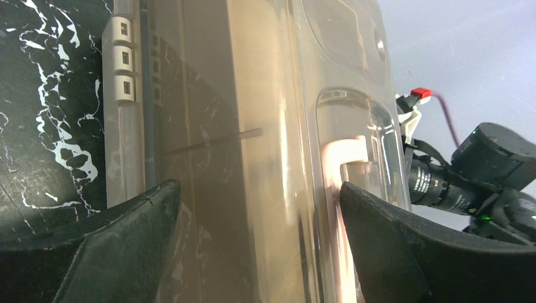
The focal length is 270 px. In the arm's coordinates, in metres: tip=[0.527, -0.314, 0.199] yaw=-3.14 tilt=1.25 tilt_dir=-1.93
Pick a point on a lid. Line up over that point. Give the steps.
Lid: at (265, 126)
Spot straight below the gripper: (258, 186)
Error right in the picture ≈ -0.019 m, ignoring height (the point only appears right of the landing spot because of the viewpoint)
Error up in the picture ≈ 0.025 m
Picture right, in the arm's axes = (cos(yaw), sin(yaw)) = (cos(-3.14), sin(-3.14)) = (-1.000, -0.002)
Picture up, in the arm's axes = (-sin(yaw), cos(yaw)) = (0.002, -1.000)
Move = error right * picture right + error up * picture up = -0.019 * (-1.000, -0.002) + 0.025 * (0.002, -1.000) = (0.019, -0.025) m
Goal = tip + move = (0.527, -0.314) + (0.019, -0.025) = (0.546, -0.339) m
Distance to move = sqrt(0.019^2 + (-0.025)^2) = 0.031 m
Lined up before moving (within 0.02 m)? 0.031 >= 0.02, so no
